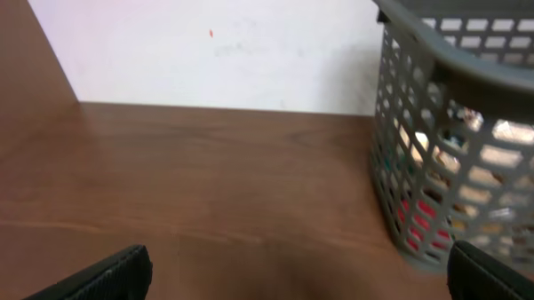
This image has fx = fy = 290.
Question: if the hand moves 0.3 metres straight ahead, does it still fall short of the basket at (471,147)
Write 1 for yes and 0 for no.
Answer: 0

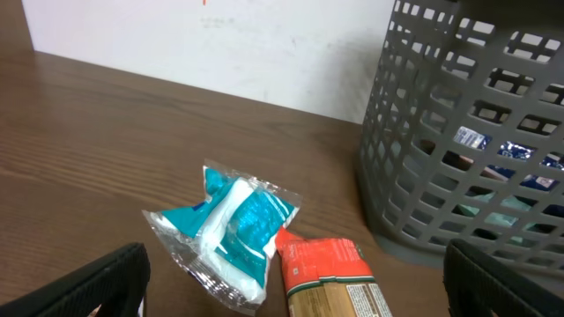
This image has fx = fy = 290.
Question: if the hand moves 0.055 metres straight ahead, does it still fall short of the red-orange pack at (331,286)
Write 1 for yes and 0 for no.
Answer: 1

